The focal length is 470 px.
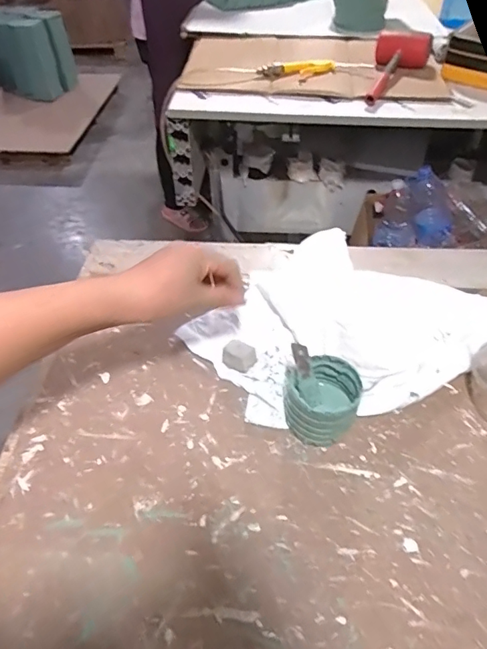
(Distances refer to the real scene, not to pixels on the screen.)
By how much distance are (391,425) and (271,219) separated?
1176mm

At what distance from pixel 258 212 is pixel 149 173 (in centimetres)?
112.0

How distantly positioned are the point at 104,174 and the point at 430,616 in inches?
101.49

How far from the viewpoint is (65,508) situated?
399 millimetres

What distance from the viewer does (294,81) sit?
1101 millimetres

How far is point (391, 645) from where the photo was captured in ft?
1.095

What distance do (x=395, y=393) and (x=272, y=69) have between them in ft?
3.155

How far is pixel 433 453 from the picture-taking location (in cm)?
43.5

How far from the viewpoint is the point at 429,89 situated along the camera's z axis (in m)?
1.103

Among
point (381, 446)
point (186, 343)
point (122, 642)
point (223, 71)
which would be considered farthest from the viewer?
point (223, 71)

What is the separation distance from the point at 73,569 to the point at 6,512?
0.276 feet

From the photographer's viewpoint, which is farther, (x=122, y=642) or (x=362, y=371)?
(x=362, y=371)

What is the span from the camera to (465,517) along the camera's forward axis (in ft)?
1.290

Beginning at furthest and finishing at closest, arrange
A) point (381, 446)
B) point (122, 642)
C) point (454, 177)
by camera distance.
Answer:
point (454, 177)
point (381, 446)
point (122, 642)

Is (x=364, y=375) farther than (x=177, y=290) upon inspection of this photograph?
Yes

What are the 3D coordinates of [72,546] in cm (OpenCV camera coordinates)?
(-13.9, 18.1, 37.9)

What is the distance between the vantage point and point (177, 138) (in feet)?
3.682

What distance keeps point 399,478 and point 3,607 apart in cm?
33.6

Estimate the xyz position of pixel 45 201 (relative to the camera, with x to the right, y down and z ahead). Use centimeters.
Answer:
(-108.8, -67.3, 255.4)

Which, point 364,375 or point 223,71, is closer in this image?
point 364,375

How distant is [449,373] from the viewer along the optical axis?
0.477 m

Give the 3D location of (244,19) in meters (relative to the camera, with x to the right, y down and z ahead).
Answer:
(0.003, -0.965, 1.475)

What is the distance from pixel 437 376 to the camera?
0.472 meters
